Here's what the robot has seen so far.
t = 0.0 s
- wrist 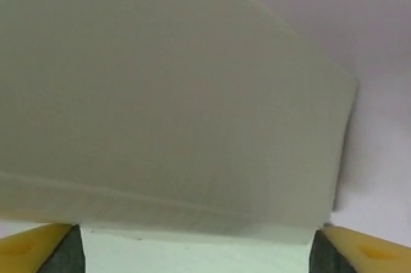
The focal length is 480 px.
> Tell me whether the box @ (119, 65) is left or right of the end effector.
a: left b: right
a
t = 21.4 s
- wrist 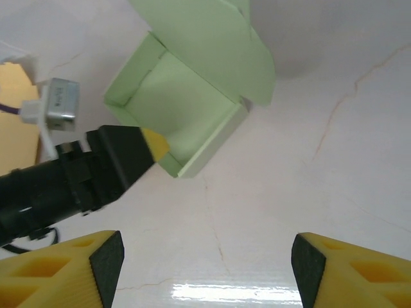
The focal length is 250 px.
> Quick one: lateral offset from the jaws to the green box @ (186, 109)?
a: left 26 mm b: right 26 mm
a
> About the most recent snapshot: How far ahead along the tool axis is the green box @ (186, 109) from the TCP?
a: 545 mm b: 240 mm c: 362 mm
b
